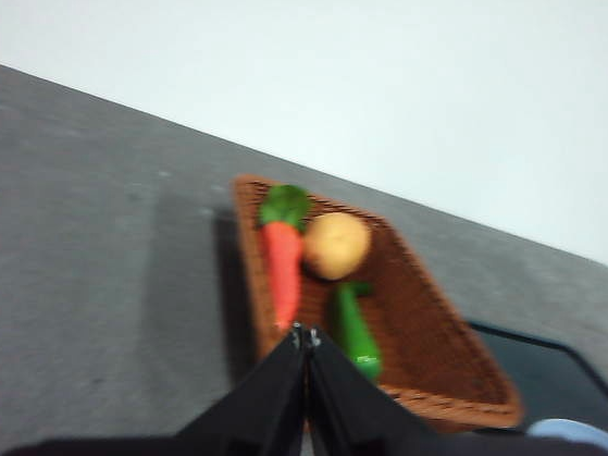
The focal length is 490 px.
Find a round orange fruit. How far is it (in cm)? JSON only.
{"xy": [336, 245], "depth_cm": 45.9}
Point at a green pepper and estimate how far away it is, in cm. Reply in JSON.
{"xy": [355, 329], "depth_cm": 37.9}
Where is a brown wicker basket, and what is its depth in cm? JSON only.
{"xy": [429, 398], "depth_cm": 30.9}
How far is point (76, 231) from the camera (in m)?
0.41
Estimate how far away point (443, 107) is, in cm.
82.6
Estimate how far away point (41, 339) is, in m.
0.30
